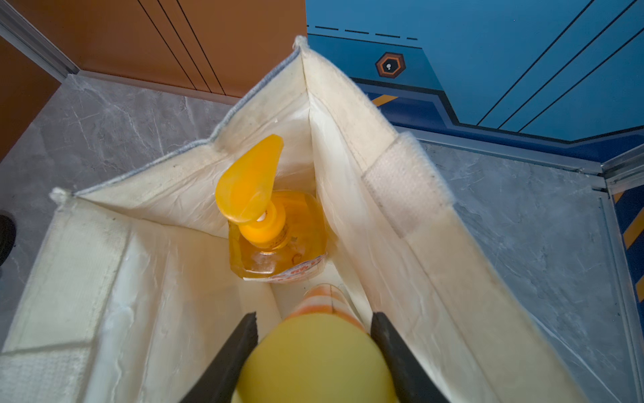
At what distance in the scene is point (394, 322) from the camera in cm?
14.8

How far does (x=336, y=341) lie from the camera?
0.231 feet

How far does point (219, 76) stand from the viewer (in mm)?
478

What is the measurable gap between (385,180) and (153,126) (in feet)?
1.755

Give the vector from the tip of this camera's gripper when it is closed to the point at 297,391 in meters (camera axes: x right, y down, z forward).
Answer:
(-0.006, -0.001, -0.034)

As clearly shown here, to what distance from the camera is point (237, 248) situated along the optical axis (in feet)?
0.623

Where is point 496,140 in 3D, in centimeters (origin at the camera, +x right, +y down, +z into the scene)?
(35.7, -10.2, 44.1)

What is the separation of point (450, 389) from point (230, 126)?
0.180 meters

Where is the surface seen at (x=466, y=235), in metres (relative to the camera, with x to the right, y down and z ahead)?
(0.067, 0.016, 0.099)

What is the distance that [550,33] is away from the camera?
0.278m

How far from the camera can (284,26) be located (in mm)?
352

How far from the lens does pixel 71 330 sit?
4.35 inches

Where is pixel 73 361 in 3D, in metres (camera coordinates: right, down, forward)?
(-0.117, 0.074, 0.109)

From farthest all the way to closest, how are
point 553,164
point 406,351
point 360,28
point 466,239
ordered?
point 553,164 → point 360,28 → point 466,239 → point 406,351

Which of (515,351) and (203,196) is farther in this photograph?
(203,196)

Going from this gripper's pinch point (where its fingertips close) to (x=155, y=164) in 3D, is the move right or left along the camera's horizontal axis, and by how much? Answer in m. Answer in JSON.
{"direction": "left", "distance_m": 0.090}

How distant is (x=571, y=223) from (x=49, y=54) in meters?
1.103

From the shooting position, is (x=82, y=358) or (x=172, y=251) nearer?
(x=82, y=358)

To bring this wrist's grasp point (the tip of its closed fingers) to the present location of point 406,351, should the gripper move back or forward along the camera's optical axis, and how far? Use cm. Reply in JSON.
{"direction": "back", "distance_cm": 2.5}

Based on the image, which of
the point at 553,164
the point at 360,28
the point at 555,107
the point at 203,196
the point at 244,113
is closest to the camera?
the point at 244,113

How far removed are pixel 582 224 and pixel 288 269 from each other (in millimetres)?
501

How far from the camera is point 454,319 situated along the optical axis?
4.25 inches

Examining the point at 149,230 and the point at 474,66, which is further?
the point at 474,66

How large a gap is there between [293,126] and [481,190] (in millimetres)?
389

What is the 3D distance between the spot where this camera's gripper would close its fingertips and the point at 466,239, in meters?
0.074

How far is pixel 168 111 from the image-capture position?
19.22 inches
